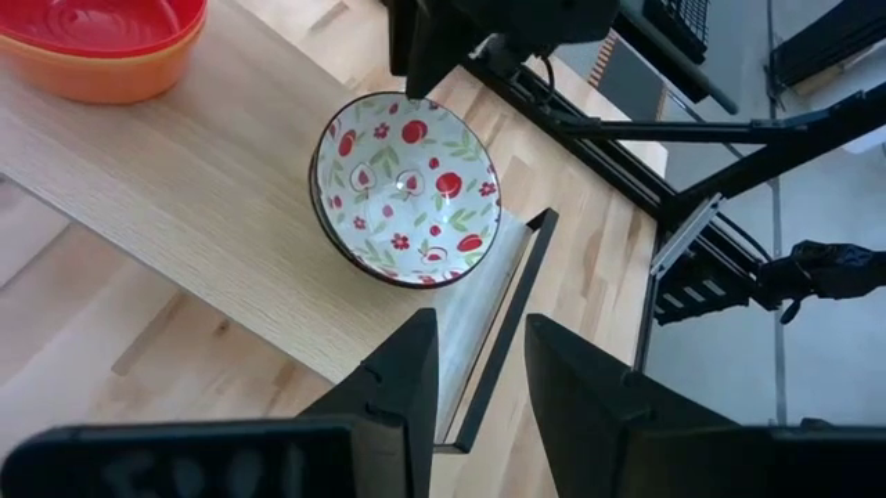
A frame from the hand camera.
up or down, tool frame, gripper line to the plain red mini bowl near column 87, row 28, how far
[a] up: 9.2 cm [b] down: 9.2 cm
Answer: a
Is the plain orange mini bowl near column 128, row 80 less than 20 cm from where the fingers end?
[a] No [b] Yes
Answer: a
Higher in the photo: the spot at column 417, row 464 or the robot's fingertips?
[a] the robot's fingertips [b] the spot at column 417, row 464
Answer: a
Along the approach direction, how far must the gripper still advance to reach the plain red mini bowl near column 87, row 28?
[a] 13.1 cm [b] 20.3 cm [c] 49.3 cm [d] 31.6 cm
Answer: b
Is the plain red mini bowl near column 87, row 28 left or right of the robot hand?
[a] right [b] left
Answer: b
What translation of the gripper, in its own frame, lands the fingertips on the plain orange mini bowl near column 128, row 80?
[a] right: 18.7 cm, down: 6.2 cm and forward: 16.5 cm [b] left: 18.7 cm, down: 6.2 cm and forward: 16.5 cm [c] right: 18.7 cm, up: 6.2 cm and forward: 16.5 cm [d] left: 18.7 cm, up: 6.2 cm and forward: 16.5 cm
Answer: d
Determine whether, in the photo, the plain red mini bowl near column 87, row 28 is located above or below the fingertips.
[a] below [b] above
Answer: b
